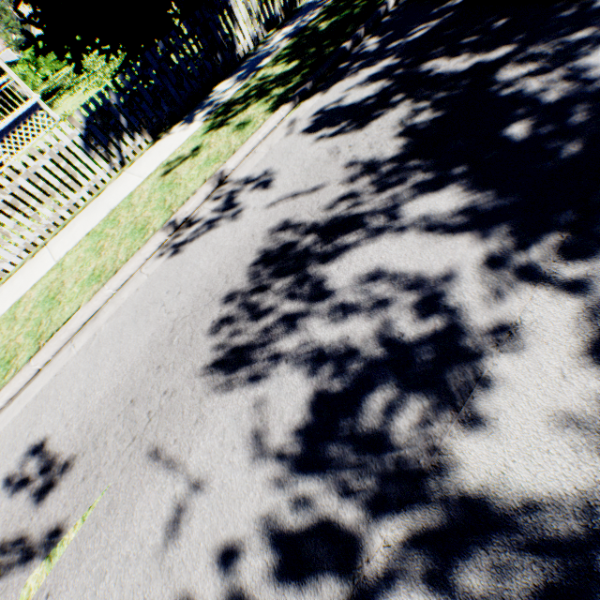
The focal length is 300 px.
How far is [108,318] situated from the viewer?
4125 millimetres

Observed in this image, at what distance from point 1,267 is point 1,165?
11330mm

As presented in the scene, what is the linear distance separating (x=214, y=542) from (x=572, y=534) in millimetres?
2139

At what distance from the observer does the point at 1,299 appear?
220 inches

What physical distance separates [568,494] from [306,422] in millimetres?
1553

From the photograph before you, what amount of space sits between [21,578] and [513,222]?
5.17 metres

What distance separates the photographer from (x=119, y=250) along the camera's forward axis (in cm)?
477

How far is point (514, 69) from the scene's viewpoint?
11.5 feet

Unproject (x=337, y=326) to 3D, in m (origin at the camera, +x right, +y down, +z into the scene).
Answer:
(0.33, 0.24, 2.64)

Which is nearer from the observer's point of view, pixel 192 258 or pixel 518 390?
pixel 518 390

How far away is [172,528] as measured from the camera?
2.29 metres

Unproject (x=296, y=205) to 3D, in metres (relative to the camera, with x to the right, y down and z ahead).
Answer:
(-0.04, -1.19, 3.78)

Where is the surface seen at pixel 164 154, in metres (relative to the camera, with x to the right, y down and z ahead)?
(-2.81, -3.03, 6.23)

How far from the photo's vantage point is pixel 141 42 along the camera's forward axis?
6.57 metres

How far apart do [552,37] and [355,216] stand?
3.22 meters

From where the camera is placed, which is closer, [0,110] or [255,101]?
[255,101]

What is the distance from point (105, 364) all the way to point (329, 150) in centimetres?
399

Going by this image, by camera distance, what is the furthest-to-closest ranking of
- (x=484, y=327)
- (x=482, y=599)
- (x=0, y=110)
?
(x=0, y=110), (x=484, y=327), (x=482, y=599)

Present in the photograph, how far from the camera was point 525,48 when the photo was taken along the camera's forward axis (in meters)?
3.63

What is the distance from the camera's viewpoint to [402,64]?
458cm

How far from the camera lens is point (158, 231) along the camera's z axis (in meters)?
4.60

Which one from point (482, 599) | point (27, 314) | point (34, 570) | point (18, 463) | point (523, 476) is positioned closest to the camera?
point (482, 599)

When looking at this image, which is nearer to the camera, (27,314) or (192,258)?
(192,258)
